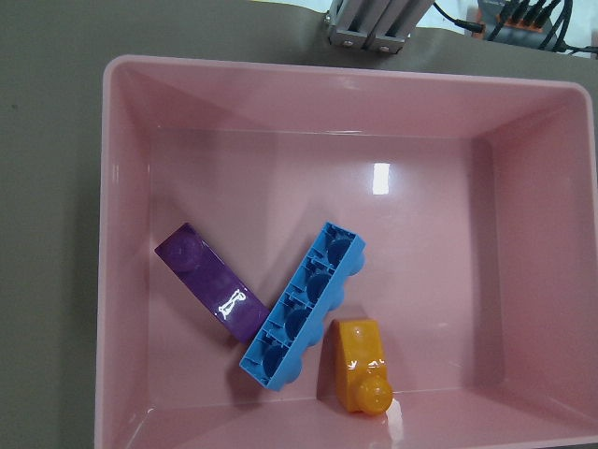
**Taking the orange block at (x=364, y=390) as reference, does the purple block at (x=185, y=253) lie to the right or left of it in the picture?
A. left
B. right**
A.

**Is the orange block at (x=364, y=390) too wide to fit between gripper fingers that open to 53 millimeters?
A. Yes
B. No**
B.

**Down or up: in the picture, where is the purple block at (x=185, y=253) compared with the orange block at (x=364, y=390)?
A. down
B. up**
B.

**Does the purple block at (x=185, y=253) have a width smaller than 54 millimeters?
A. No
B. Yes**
B.

